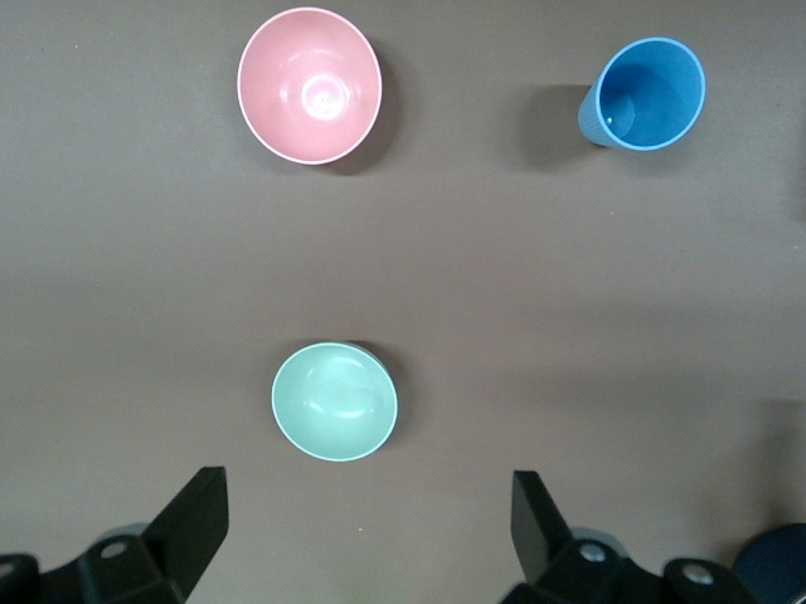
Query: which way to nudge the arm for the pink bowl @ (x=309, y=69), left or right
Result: Left
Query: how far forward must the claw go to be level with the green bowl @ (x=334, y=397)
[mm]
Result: 392 mm
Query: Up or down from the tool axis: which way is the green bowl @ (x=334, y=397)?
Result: Down
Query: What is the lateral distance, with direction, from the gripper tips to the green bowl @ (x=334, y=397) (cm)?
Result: 6.8 cm left
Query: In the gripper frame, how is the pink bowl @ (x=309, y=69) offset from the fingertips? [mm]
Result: 82 mm left; 254 mm up; 350 mm forward
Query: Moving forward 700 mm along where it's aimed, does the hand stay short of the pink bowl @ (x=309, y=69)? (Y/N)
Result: N
